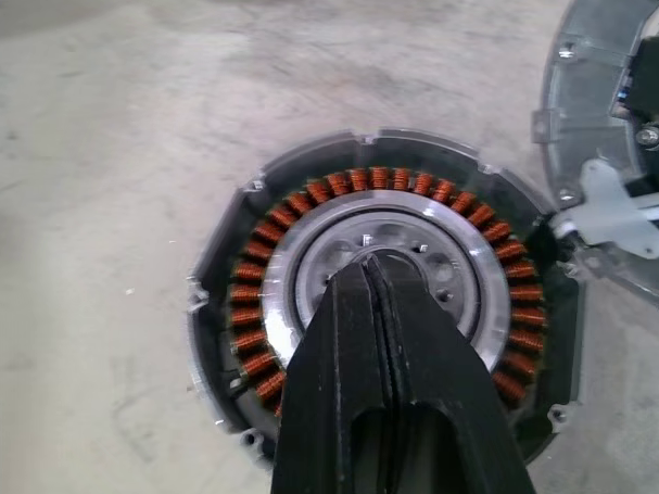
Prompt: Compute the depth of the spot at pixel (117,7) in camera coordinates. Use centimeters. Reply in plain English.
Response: Along the camera's viewing axis, the spot at pixel (117,7) is 18.6 cm out.

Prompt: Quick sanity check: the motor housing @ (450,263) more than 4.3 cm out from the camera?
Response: yes

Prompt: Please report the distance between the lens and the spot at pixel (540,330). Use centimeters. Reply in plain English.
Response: The camera is separated from the spot at pixel (540,330) by 10.0 cm.

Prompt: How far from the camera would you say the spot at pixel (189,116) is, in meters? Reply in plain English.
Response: From the lens, the spot at pixel (189,116) is about 0.154 m away.

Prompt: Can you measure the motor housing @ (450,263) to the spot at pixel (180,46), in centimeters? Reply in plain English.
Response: The actual distance between the motor housing @ (450,263) and the spot at pixel (180,46) is close to 14.0 cm.

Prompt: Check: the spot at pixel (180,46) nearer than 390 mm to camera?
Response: yes

